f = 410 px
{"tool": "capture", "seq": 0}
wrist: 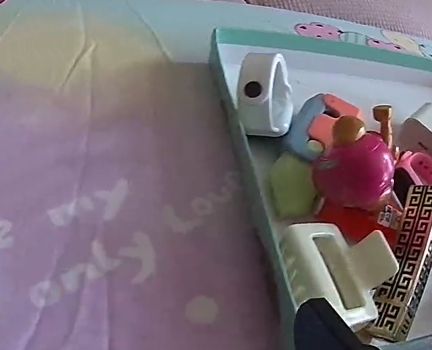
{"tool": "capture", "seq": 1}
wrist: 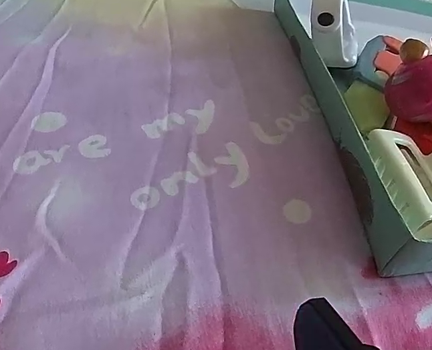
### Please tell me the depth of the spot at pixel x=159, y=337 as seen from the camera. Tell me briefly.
It's roughly 14.0cm from the lens.

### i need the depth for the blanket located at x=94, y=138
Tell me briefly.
Approximately 20.1cm.

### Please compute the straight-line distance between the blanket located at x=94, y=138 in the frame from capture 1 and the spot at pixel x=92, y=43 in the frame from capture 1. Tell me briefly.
Estimated: 8.8cm.

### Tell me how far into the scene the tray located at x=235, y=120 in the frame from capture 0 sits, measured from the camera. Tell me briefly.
About 23.3cm.

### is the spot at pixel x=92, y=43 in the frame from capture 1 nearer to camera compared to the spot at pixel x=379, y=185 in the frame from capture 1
No

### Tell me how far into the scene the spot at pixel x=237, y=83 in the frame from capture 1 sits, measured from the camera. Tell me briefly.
24.5cm from the camera.

